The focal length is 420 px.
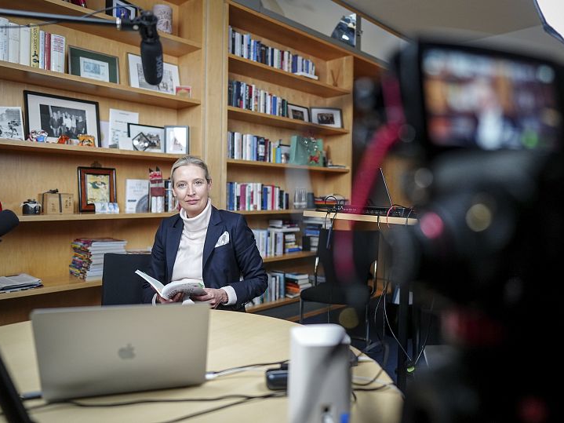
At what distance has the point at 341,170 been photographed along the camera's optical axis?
13.7 feet

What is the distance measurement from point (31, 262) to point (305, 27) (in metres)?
2.79

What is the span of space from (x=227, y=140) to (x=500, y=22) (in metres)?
2.95

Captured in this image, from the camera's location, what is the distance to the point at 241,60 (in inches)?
127

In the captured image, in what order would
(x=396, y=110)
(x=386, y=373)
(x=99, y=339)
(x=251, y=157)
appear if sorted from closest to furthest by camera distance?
1. (x=396, y=110)
2. (x=99, y=339)
3. (x=386, y=373)
4. (x=251, y=157)

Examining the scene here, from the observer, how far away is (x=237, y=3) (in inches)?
122

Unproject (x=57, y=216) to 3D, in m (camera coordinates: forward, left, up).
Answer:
(2.34, 1.24, -0.03)

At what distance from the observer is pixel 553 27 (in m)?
1.21

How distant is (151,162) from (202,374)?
7.46ft

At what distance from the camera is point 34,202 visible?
2403 millimetres

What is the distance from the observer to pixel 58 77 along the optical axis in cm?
231

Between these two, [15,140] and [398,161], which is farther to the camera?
[15,140]

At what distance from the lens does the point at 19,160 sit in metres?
2.44

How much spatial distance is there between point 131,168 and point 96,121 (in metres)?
0.38

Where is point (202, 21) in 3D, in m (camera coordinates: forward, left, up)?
(2.93, 0.55, 1.32)

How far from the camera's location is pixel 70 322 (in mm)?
798

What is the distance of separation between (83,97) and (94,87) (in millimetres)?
179

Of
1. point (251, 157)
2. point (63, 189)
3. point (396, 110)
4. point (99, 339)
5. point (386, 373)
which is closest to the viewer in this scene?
point (396, 110)

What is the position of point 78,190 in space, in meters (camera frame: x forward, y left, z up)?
(2.64, 1.27, 0.13)

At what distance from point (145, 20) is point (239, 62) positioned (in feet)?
7.94

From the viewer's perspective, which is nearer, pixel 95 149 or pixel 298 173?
pixel 298 173

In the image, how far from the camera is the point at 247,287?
6.42ft

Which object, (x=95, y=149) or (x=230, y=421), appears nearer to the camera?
(x=230, y=421)
